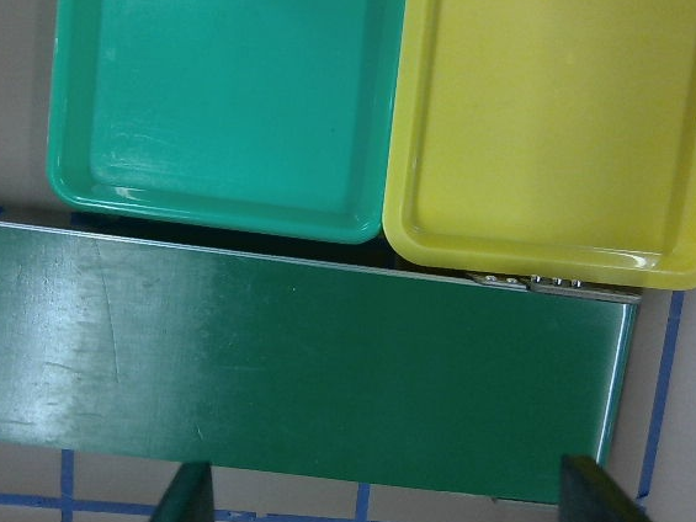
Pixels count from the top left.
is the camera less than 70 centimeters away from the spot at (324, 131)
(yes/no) Yes
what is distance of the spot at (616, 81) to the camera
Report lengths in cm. 43.8 centimeters
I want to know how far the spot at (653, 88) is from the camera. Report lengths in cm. 43.9 centimeters
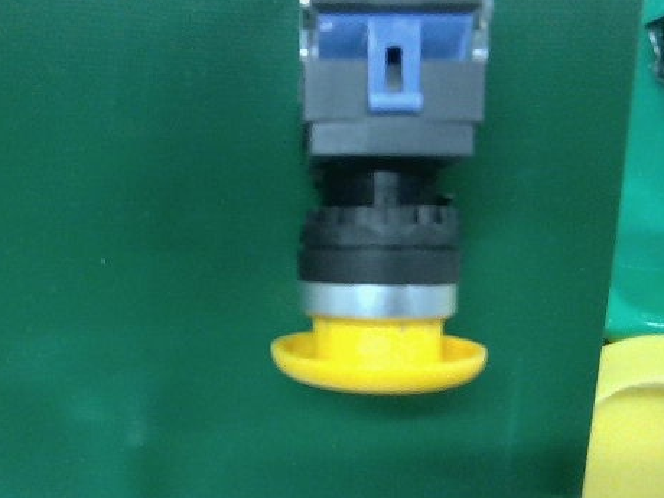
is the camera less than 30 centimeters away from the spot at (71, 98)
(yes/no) Yes
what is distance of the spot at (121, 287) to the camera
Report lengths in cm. 13.8 centimeters
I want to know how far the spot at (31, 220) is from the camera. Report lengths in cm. 13.3 centimeters
